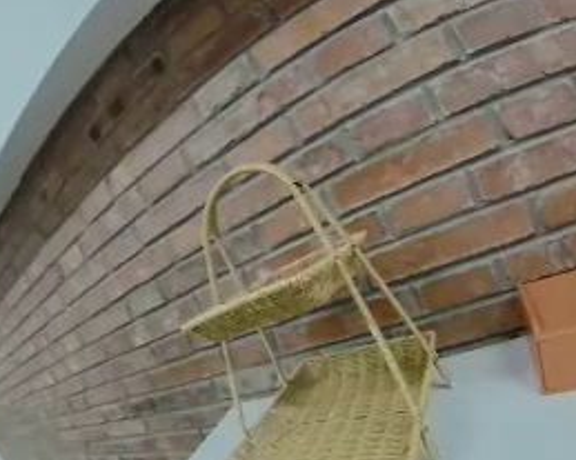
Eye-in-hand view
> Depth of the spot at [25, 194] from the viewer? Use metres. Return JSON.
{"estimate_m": 0.748}
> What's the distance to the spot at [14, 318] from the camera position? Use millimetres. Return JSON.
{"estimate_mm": 892}
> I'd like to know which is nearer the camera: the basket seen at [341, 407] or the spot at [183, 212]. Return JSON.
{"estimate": "basket seen at [341, 407]"}
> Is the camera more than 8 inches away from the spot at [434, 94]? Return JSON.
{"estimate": true}
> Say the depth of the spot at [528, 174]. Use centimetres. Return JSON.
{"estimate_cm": 40.4}
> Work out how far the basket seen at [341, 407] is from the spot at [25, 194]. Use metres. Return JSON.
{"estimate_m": 0.900}
